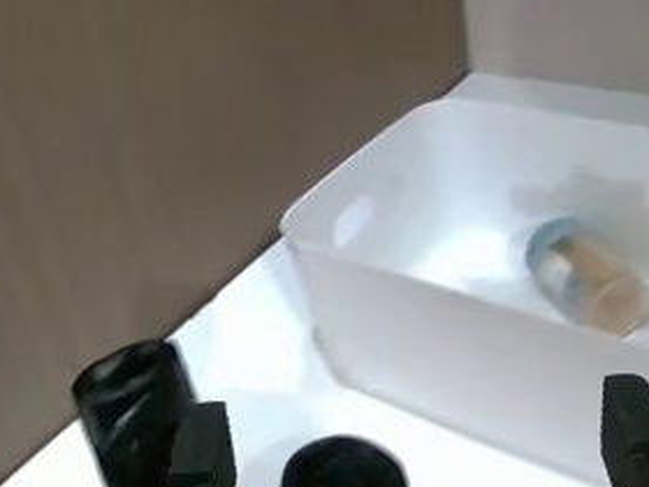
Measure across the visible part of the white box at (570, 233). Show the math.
Actual size ≈ 22.3 cm
Endpoints: (487, 442), (615, 121)
Size in pixels = √((615 − 487)² + (442 − 121)²) = 346 px
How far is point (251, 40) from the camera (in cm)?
68.8
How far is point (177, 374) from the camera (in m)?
0.377
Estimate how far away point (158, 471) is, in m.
0.362
